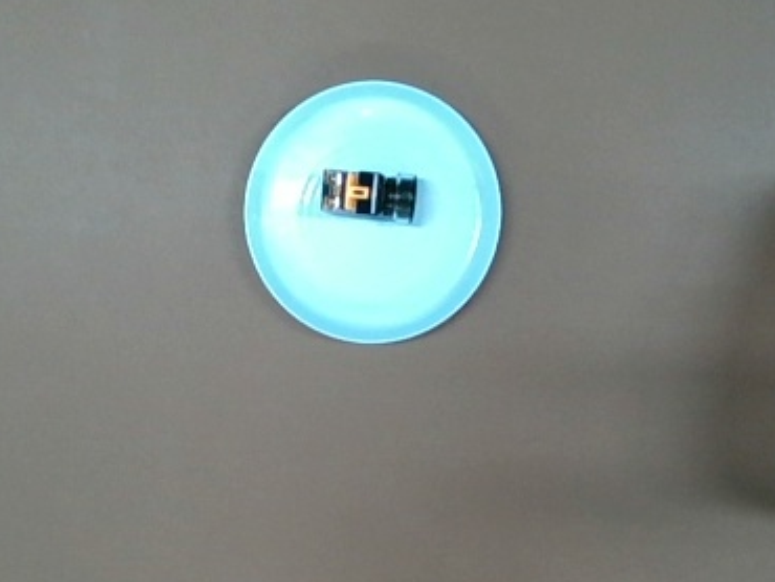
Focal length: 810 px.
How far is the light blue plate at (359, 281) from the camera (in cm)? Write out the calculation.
Real size ~ 18.4 cm
Edges: (373, 82), (373, 342)
Size in pixels = 342 - 82 = 260 px
Depth = focal length * real size / size in pixels = 810 * 18.4 / 260 = 57.3 cm
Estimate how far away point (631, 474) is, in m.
0.631
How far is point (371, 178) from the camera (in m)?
0.565
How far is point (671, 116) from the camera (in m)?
0.581
